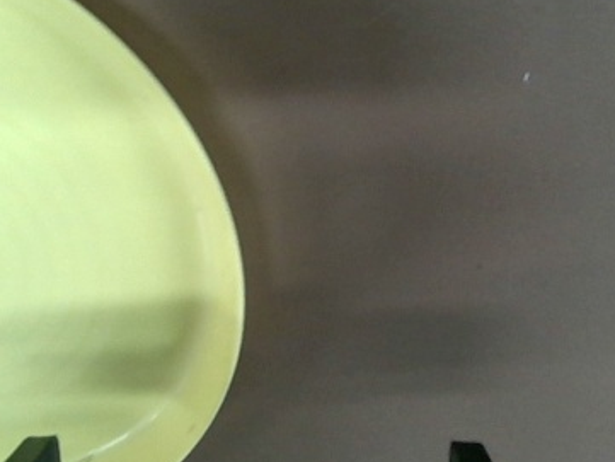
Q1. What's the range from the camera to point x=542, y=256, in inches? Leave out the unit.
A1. 7.3

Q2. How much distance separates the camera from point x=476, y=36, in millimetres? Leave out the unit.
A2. 159

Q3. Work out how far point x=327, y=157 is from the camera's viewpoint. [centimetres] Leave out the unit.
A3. 17.2

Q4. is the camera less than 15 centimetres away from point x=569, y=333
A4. no

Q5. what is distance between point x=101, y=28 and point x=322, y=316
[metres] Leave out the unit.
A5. 0.098

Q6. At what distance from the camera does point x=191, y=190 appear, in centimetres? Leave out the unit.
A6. 17.2

